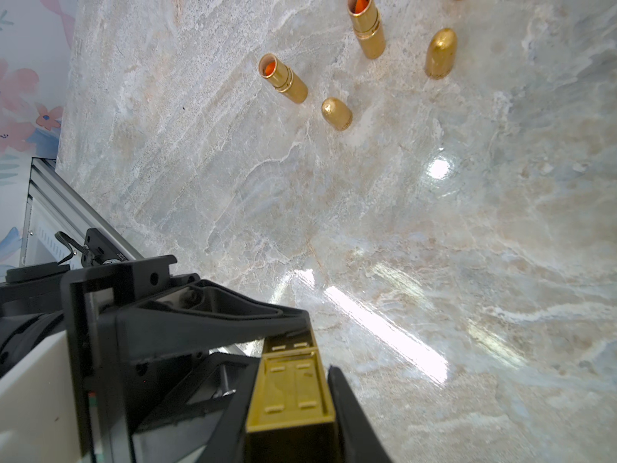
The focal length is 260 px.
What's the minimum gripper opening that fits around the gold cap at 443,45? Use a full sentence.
Measured across, the gold cap at 443,45 comes to 1.9 cm.
